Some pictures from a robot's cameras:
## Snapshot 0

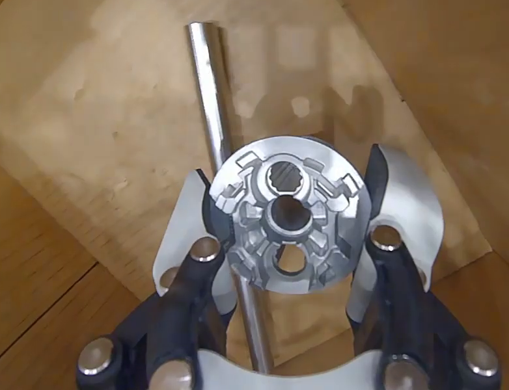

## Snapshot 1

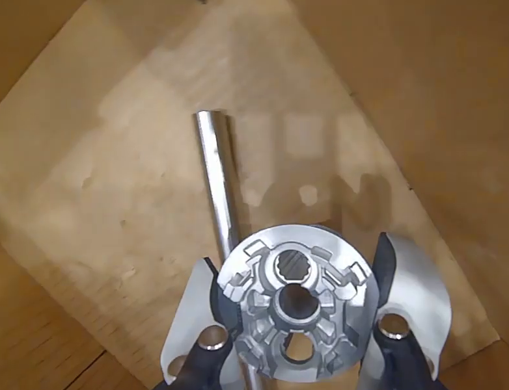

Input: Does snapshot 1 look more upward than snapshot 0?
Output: yes
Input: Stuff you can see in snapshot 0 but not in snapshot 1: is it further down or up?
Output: down
